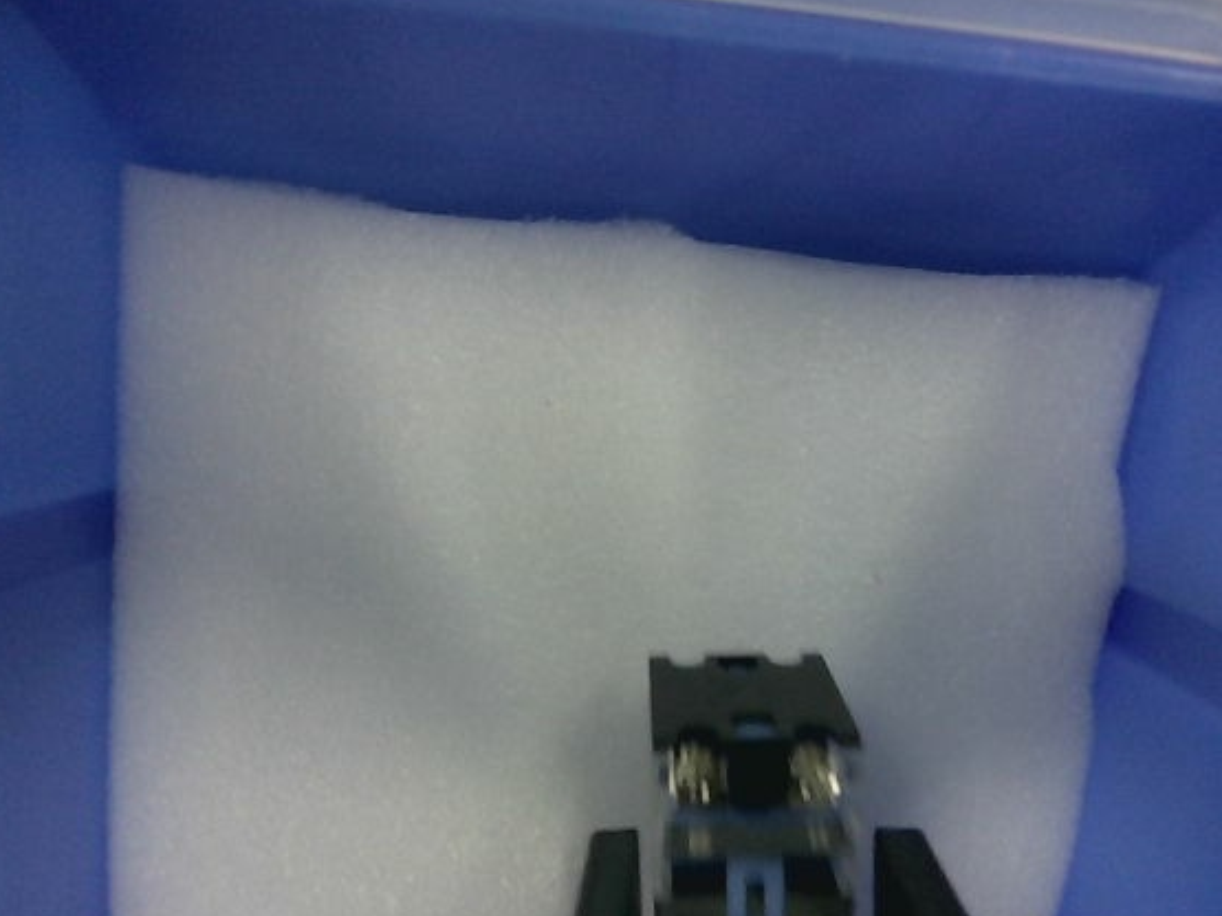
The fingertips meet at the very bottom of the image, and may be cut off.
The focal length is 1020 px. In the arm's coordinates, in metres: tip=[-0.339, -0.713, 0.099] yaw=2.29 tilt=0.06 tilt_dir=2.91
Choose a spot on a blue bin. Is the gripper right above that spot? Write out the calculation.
Blue bin: pixel (884, 142)
Going straight down, the gripper lands at: (755, 890)
Error right in the image ~ 0.025 m
Error up in the image ~ 0.119 m
Image right, in the arm's axes = (cos(yaw), sin(yaw)) = (cos(2.29), sin(2.29)) = (-0.659, 0.752)
Image up, in the arm's axes = (-sin(yaw), cos(yaw)) = (-0.752, -0.659)
Move = error right * image right + error up * image up = 0.025 * (-0.659, 0.752) + 0.119 * (-0.752, -0.659) = (-0.106, -0.060) m
New position = tip + move = (-0.339, -0.713) + (-0.106, -0.060) = (-0.445, -0.773) m
Length of the move = sqrt((-0.106)**2 + (-0.060)**2) = 0.122 m
Lined up (within 0.02 m)? 0.122 >= 0.02, so no
